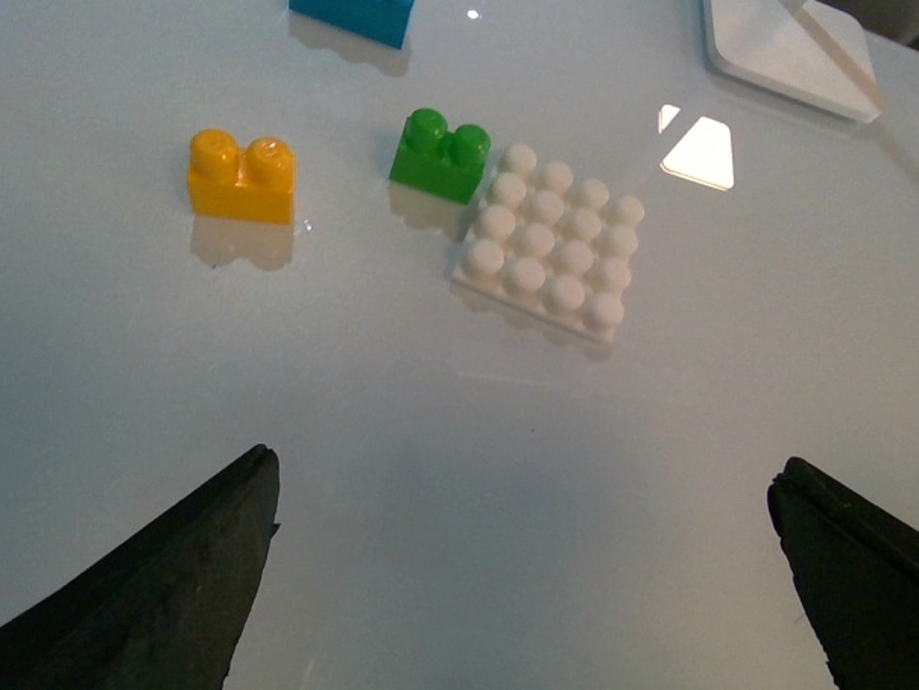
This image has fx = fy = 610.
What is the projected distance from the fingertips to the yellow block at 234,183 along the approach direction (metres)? 0.286m
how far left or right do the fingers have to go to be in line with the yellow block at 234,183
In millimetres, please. left by 149mm
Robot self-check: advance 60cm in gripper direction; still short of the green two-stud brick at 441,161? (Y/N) N
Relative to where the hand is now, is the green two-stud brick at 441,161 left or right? left
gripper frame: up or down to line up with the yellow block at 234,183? down
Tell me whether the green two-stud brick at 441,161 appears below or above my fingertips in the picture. above
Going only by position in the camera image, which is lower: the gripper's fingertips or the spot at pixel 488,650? the spot at pixel 488,650
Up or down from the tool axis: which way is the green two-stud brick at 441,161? down
